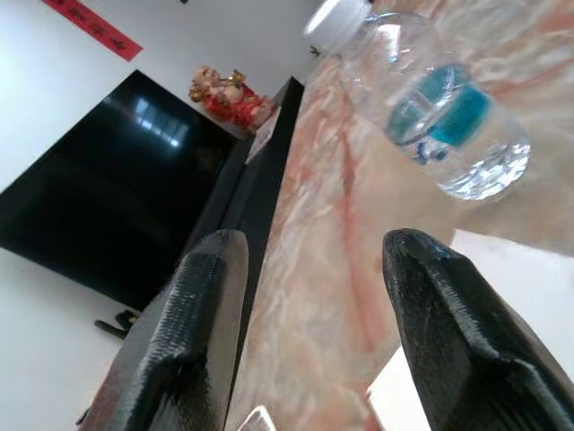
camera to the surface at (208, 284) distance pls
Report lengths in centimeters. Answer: 6.7
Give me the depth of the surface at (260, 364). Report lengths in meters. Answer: 0.328
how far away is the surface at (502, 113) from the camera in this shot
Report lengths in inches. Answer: 7.7
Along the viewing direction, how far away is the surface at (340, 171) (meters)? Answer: 0.411
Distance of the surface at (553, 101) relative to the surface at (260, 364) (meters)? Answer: 0.294
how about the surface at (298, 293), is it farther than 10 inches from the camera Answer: yes
